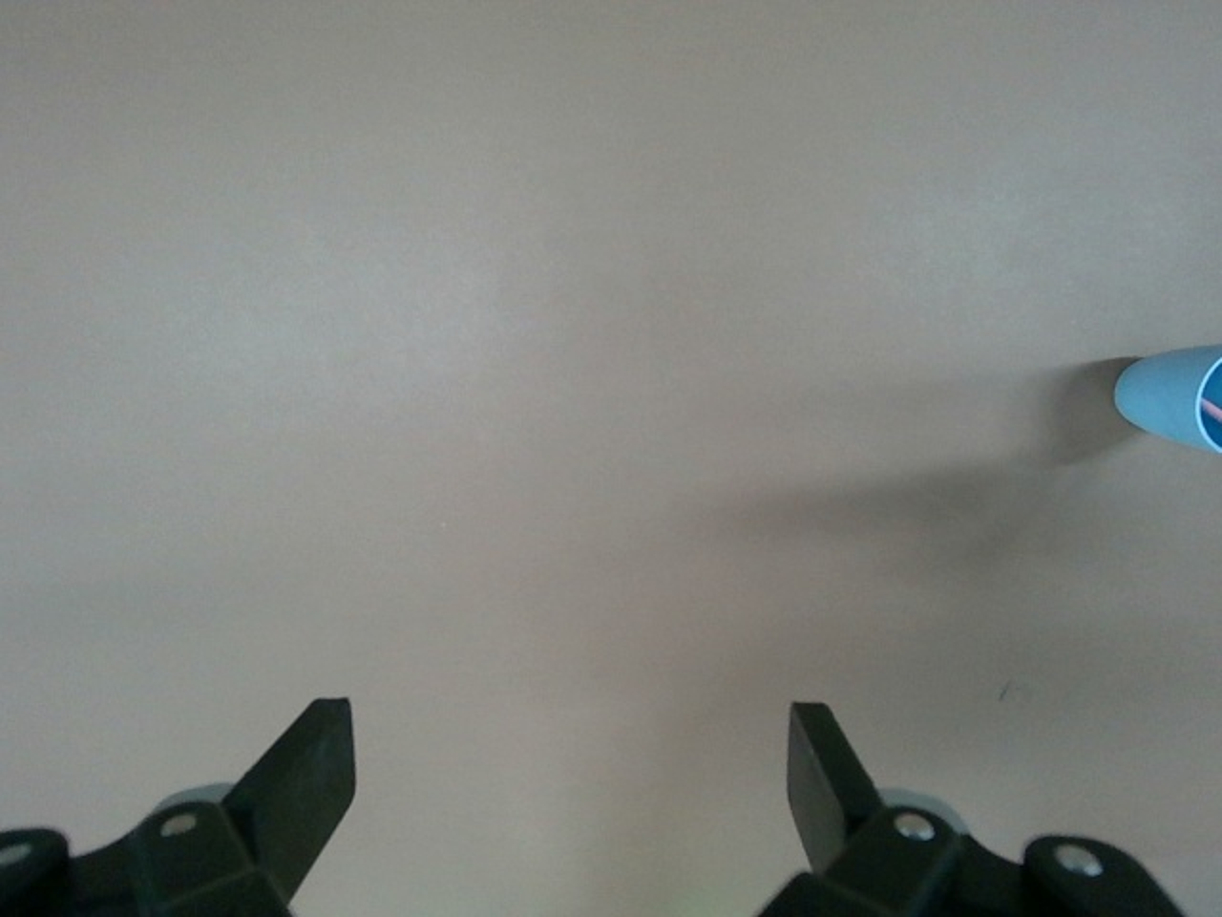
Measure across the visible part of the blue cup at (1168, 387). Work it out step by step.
Actual size ≈ 6.5 cm
Endpoints: (1168, 352), (1168, 438)
Size in pixels = 438 − 352 = 86 px
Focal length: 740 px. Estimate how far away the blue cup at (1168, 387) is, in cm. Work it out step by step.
Distance = focal length × actual size / size in pixels = 740 × 6.5 / 86 = 55.9 cm
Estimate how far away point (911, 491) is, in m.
0.603
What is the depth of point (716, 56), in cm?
54.9
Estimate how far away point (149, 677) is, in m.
0.635
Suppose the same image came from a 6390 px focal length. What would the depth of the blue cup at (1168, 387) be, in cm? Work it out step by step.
Distance = focal length × actual size / size in pixels = 6390 × 6.5 / 86 = 483.0 cm
